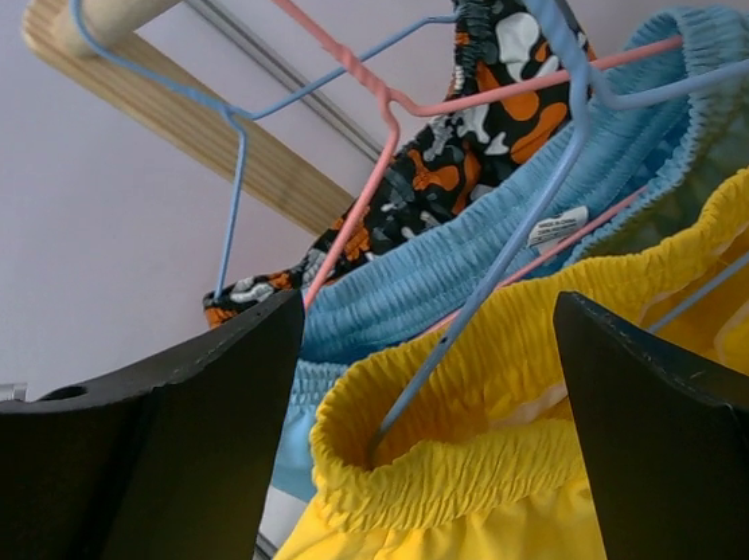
In the left-right direction, the yellow fabric @ x=479, y=477 is displaced from the claw by 2.0 cm to the right.
